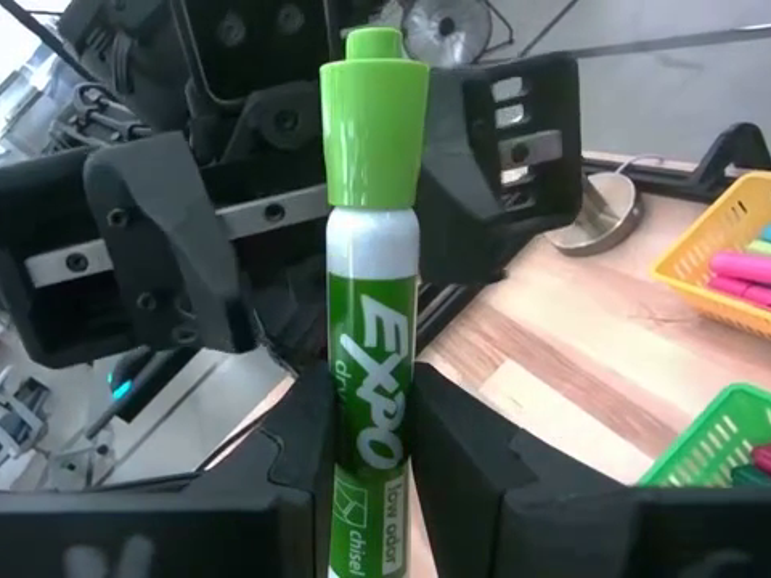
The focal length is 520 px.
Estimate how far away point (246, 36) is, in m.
0.17
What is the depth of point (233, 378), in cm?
278.2
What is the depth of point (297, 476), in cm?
6.2
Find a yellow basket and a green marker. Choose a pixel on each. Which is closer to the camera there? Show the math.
Yellow basket: at (752, 241), depth: about 39.8 cm
Green marker: at (370, 289), depth: about 8.7 cm
Comparison: 8.7 < 39.8
Answer: green marker
